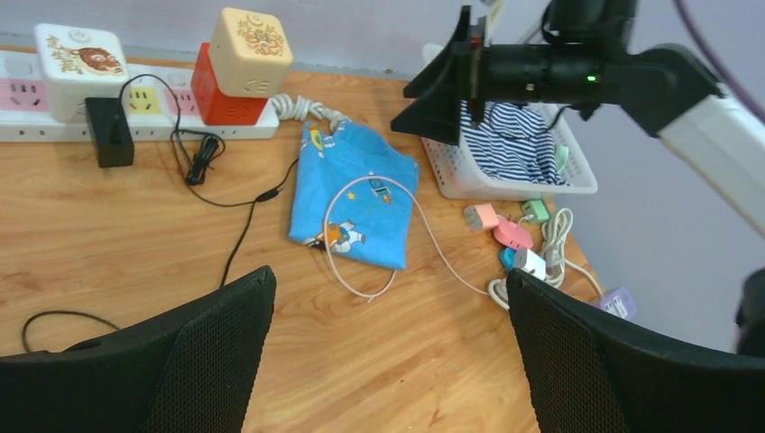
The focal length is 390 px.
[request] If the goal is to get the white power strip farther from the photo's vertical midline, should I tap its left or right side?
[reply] Right.
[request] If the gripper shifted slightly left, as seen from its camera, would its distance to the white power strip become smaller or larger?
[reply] Smaller.
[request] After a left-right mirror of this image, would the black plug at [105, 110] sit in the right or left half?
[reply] Right.
